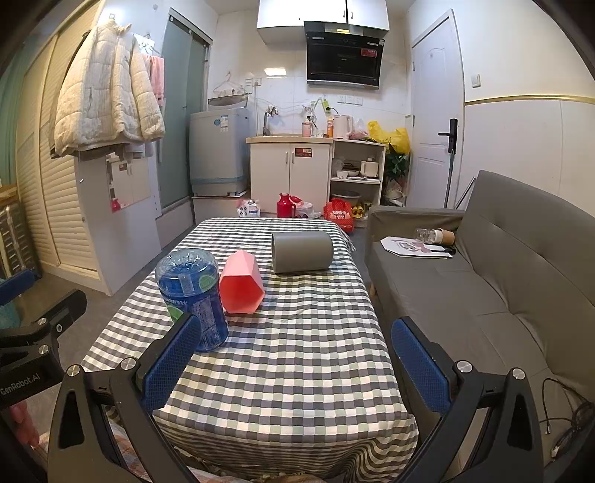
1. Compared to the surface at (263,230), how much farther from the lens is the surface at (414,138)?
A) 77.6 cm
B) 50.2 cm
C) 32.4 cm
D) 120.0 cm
D
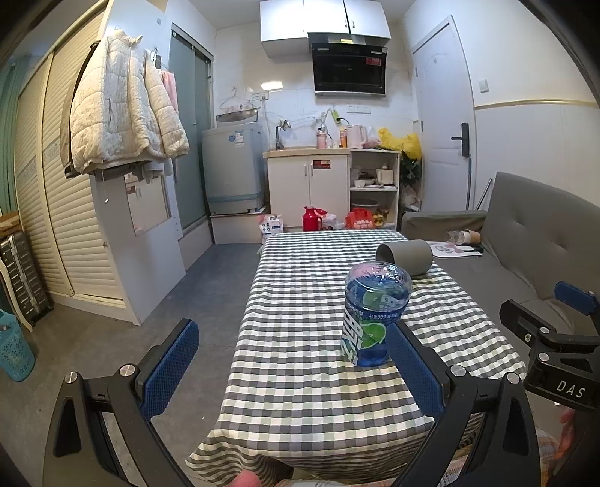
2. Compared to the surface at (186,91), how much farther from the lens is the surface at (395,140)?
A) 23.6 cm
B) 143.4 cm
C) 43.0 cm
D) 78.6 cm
C
